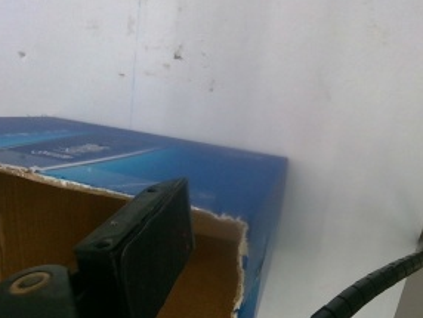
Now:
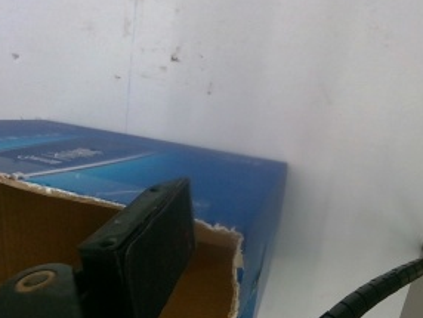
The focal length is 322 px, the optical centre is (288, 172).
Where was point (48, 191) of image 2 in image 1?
[63, 184]
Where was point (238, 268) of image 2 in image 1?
[243, 256]
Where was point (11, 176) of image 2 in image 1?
[28, 170]
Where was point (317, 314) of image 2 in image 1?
[315, 307]
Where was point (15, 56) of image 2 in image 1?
[21, 55]
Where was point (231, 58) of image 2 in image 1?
[233, 56]
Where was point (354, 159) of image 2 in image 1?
[352, 153]
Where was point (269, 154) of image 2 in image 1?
[270, 149]
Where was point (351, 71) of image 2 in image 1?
[349, 68]
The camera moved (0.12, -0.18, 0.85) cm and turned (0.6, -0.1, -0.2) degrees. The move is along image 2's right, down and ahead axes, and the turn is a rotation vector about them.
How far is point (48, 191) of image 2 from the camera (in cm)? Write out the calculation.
Same point in image 1: (63, 184)
Lens distortion: small
Without the rotation = (63, 184) rotated by (-0.6, 0.1, 0.2) degrees = (64, 187)
Parallax in x = 64 - 48 = 16 px
Pixels from centre = 64 - 288 = -224 px
Depth = (focal length * move right - pixels from centre * move ahead) / parallax = (322 * 0.12 - (-224) * 0.85) / 16 = (38.64 - (-190.4)) / 16 = 229.04 / 16 = 14.3 cm
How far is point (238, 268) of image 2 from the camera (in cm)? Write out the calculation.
Same point in image 1: (243, 256)
Lens distortion: small
Without the rotation = (243, 256) rotated by (-0.6, 0.1, 0.2) degrees = (243, 259)
Parallax in y = 259 - 268 = -9 px, too small to triangulate
Depth by eye: about 14.1 cm
